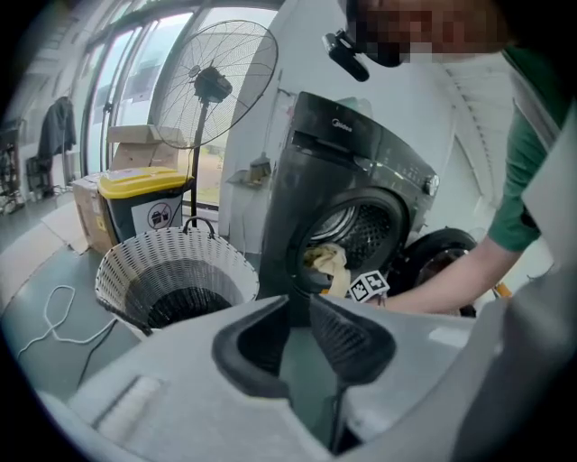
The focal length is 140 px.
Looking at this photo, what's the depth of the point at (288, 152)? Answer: I'd say 26.3 centimetres.
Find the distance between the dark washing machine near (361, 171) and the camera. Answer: Estimated at 29.3 centimetres.
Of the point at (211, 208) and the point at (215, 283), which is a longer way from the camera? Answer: The point at (211, 208) is more distant.
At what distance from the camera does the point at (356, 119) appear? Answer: Looks like 23.9 centimetres.
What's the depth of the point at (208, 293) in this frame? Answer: About 52.1 centimetres.
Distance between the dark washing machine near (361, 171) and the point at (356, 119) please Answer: Around 12.3 centimetres.
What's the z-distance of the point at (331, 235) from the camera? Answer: Roughly 86.2 centimetres from the viewpoint.
